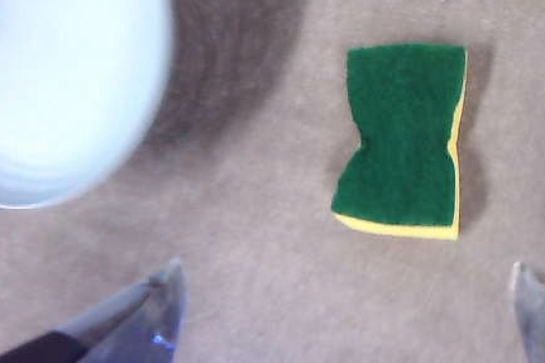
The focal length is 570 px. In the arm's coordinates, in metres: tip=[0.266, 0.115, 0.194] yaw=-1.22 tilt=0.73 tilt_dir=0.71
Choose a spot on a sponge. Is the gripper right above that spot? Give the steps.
Sponge: at (398, 184)
Where the gripper would land: (455, 318)
Offset right in the image ~ -0.021 m
Offset up in the image ~ 0.066 m
Image right, in the arm's axes = (cos(yaw), sin(yaw)) = (cos(-1.22), sin(-1.22)) = (0.344, -0.939)
Image up, in the arm's axes = (-sin(yaw), cos(yaw)) = (0.939, 0.344)
Move = offset right * image right + offset up * image up = -0.021 * (0.344, -0.939) + 0.066 * (0.939, 0.344) = (0.055, 0.042) m
New position = tip + move = (0.266, 0.115) + (0.055, 0.042) = (0.321, 0.157) m
Length of the move = sqrt(0.055**2 + 0.042**2) = 0.069 m
Lined up (within 0.02 m)? 0.069 >= 0.02, so no
